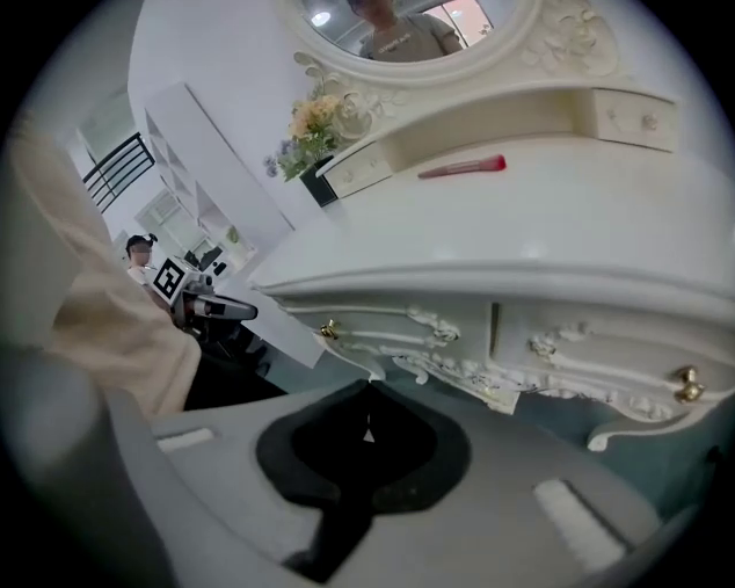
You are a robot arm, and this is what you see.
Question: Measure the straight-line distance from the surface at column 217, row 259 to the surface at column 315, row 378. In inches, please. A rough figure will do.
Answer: Somewhere around 75 in.

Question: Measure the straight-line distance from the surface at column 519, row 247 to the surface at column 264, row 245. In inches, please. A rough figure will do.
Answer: Somewhere around 43 in.

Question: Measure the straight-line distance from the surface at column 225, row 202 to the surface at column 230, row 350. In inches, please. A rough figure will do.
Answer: Somewhere around 57 in.

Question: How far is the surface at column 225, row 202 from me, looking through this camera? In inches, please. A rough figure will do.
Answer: The depth is 28 in.

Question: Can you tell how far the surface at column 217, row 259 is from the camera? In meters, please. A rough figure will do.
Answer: The camera is 1.77 m from the surface at column 217, row 259.

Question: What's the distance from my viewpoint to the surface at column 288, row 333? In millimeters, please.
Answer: Roughly 1068 mm from the viewpoint.

